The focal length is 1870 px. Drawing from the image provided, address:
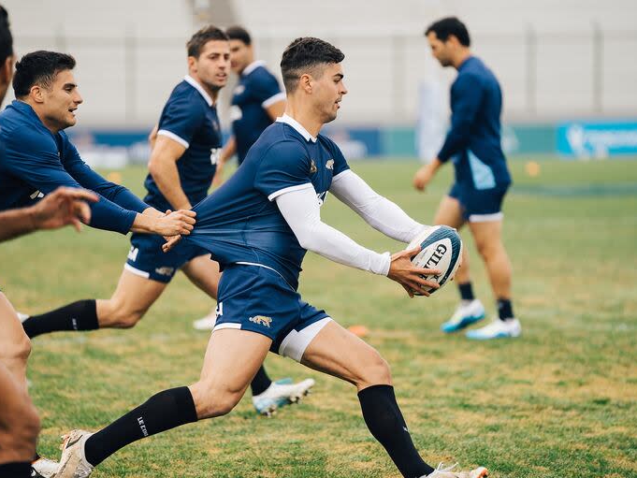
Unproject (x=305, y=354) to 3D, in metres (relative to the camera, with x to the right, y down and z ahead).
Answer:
(-0.07, 0.58, 9.39)

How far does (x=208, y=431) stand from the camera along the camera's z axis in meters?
11.7

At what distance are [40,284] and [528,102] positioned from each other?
184 ft

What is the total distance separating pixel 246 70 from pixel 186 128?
5.20 meters

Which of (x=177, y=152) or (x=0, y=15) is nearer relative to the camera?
(x=0, y=15)

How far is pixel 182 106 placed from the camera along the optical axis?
13126 millimetres

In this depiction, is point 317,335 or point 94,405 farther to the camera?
point 94,405

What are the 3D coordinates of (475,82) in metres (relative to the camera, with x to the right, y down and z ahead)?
(1.42, -1.41, 16.84)

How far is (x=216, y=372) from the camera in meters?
8.87

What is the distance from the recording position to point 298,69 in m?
9.52

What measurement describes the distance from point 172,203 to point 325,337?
3884mm

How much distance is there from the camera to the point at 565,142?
6819cm

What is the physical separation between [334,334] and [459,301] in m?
11.4

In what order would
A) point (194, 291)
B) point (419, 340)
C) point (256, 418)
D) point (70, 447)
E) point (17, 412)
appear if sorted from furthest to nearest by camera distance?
point (194, 291), point (419, 340), point (256, 418), point (70, 447), point (17, 412)

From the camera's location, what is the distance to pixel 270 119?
710 inches

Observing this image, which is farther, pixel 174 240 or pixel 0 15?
pixel 174 240

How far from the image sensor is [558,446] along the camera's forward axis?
427 inches

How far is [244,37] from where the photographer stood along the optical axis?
18198mm

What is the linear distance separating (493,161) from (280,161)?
8.11 meters

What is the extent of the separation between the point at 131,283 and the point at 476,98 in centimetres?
496

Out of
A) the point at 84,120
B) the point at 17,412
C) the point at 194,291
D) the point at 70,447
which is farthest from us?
the point at 84,120

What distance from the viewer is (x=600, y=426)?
1172 centimetres

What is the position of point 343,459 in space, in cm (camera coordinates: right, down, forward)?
(14, 125, 1056)
